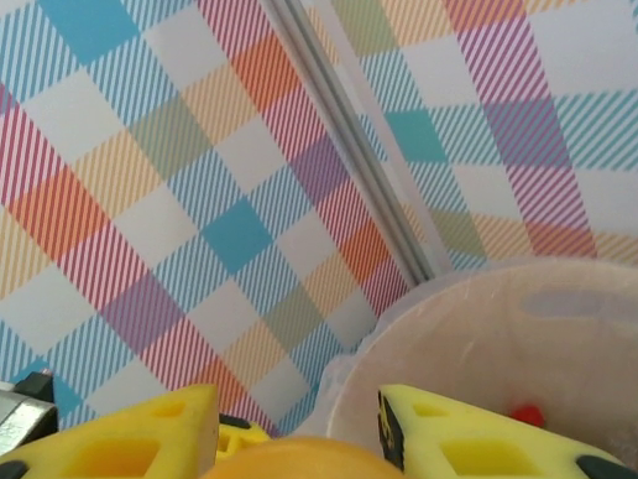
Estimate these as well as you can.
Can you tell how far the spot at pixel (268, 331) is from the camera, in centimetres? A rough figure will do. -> Close to 78 cm.
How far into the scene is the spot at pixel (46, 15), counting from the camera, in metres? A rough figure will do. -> Maybe 0.54 m.
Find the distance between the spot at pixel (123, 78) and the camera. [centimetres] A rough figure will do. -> Estimated at 60 cm.
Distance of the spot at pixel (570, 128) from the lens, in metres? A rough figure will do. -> Looks like 0.51 m.
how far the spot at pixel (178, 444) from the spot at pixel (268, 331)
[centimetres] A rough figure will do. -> It's about 73 cm.
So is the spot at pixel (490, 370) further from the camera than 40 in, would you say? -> No.
